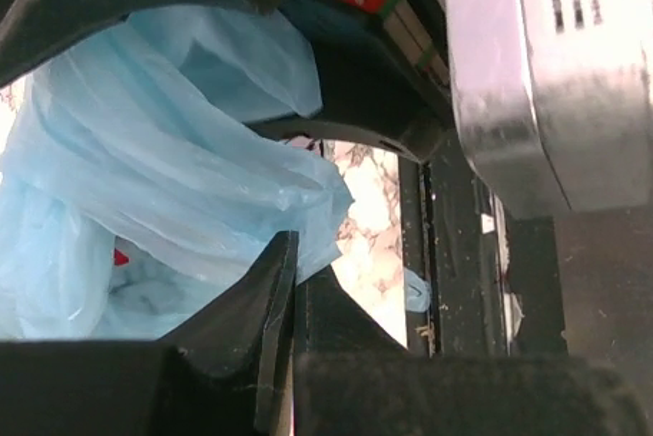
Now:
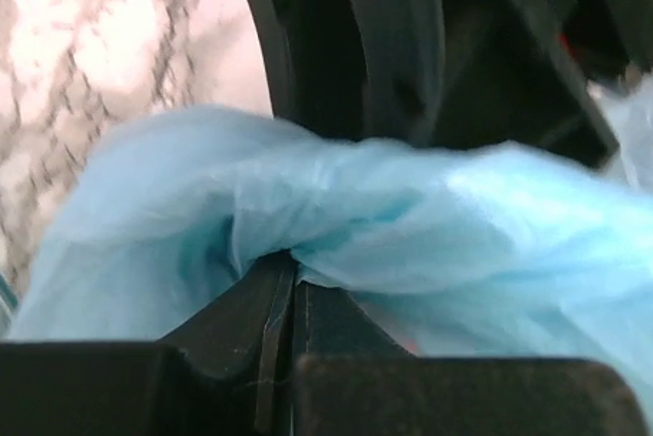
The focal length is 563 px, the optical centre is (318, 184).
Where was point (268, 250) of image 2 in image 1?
moved
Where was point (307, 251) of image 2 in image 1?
moved
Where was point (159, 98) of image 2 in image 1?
out of view
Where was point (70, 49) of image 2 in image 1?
out of view
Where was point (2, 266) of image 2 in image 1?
out of view
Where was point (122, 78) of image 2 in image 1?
out of view
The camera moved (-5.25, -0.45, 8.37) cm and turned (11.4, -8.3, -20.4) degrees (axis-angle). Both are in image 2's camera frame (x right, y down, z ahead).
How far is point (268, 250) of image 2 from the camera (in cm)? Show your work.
Same point in image 1: it moved, so can't triangulate
Depth ≈ 11.8 cm
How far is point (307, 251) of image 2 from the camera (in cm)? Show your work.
Same point in image 1: it moved, so can't triangulate
Depth ≈ 11.8 cm
